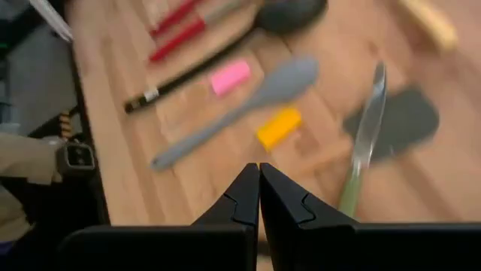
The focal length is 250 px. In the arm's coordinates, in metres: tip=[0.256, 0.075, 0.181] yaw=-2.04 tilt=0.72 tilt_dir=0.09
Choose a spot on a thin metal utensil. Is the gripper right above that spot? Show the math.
Thin metal utensil: pixel (371, 120)
Spot straight below the gripper: (318, 186)
Error right in the image: about 0.061 m
Error up in the image: about 0.071 m
Image right, in the arm's axes = (cos(yaw), sin(yaw)) = (cos(-2.04), sin(-2.04)) = (-0.452, -0.892)
Image up, in the arm's axes = (-sin(yaw), cos(yaw)) = (0.892, -0.452)
Move = error right * image right + error up * image up = 0.061 * (-0.452, -0.892) + 0.071 * (0.892, -0.452) = (0.036, -0.087) m
New position = tip + move = (0.256, 0.075) + (0.036, -0.087) = (0.292, -0.012) m
Length of the move = sqrt(0.036^2 + (-0.087)^2) = 0.094 m
Lined up (within 0.02 m)? 0.094 >= 0.02, so no
